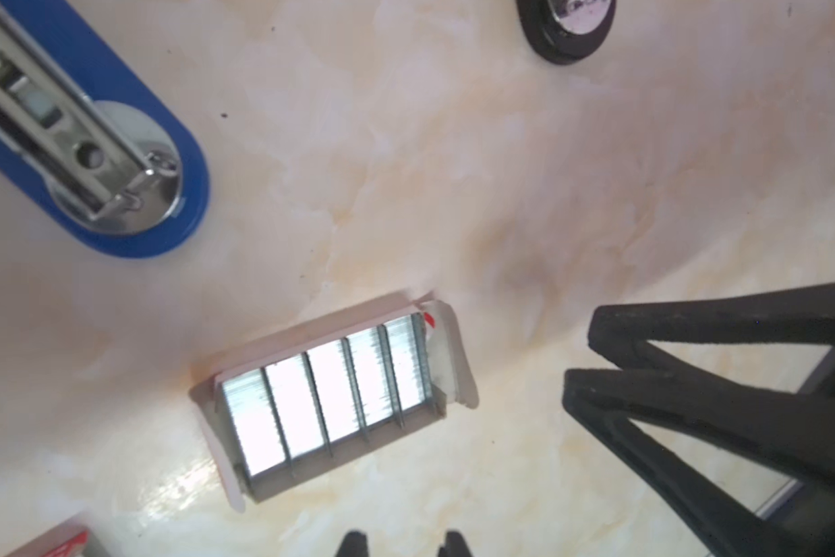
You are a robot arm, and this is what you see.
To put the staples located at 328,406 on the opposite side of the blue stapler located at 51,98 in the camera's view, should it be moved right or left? left
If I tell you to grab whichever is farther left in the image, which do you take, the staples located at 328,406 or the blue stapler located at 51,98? the blue stapler
